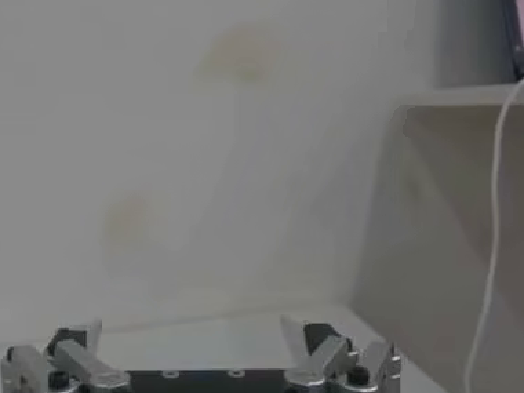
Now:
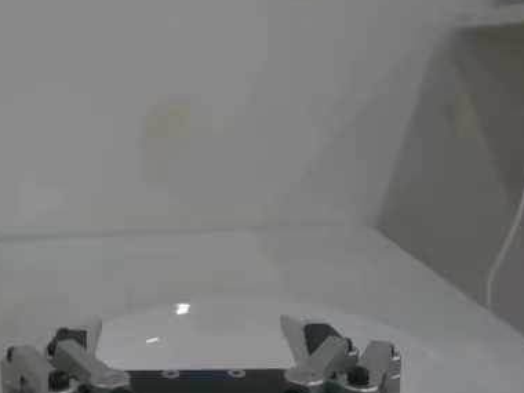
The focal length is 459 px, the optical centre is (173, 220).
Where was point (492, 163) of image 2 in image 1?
[460, 233]
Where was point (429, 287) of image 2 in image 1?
[404, 384]
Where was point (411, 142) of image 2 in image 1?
[375, 220]
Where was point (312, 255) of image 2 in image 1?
[283, 350]
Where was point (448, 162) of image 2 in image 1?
[416, 235]
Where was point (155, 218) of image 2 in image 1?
[120, 317]
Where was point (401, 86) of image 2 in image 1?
[358, 166]
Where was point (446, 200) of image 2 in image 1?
[418, 274]
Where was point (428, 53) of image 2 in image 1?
[380, 133]
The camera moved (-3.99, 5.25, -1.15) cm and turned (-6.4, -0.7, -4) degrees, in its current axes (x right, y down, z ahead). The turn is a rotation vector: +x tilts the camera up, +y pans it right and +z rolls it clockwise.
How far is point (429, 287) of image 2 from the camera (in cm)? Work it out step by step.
Same point in image 1: (404, 384)
Lens distortion: small
Corrected for the turn = (404, 384) rotated by (6.4, 0.7, 4) degrees = (393, 344)
Shift in y = 344 - 287 = 57 px
Pixels from centre = 344 - 220 = 124 px
Depth = (focal length * move down - pixels from centre * move ahead) / shift = (459 * 5.25 - 124 * (-1.15)) / 57 = (2409.75 - (-142.6)) / 57 = 2552.35 / 57 = 44.8 cm
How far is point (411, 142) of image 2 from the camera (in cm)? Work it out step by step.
Same point in image 1: (375, 220)
Lens distortion: small
Corrected for the turn = (375, 220) rotated by (6.4, 0.7, 4) degrees = (384, 183)
Shift in y = 183 - 142 = 41 px
Pixels from centre = 183 - 220 = -37 px
Depth = (focal length * move down - pixels from centre * move ahead) / shift = (459 * 5.25 - (-37) * (-1.15)) / 41 = (2409.75 - 42.55) / 41 = 2367.2 / 41 = 57.7 cm
